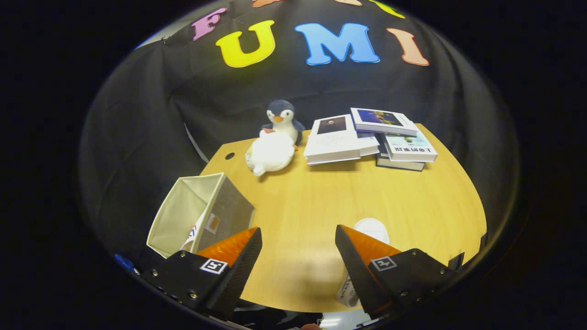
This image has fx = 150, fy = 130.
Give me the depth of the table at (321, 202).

about 39.2 centimeters

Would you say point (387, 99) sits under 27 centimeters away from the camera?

no

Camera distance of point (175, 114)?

about 70.6 centimeters

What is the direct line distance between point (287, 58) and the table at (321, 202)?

about 70.5 centimeters

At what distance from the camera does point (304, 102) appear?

about 67.4 centimeters

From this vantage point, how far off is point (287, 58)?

about 50.0 centimeters

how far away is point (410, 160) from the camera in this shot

about 36.4 centimeters

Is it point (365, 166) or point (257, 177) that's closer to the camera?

point (365, 166)

